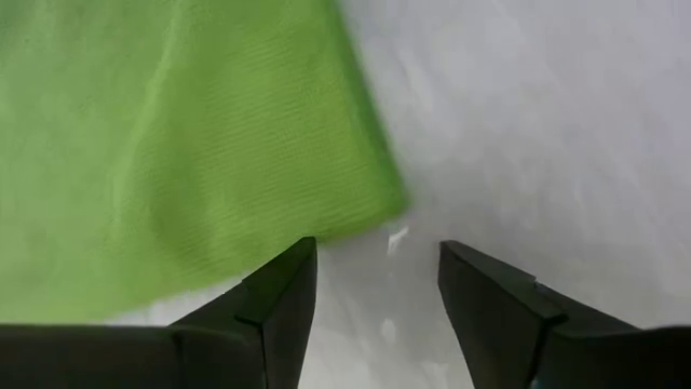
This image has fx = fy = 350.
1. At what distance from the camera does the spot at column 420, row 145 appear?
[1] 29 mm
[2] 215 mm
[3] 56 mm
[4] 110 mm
4
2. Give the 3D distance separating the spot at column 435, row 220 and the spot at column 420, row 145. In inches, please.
0.9 in
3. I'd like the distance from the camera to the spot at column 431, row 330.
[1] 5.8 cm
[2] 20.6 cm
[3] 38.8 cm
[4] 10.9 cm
4
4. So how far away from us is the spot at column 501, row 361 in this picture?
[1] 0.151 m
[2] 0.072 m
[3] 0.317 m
2
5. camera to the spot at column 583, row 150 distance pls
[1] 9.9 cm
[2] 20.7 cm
1
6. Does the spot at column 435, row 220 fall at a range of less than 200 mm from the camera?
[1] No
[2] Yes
2
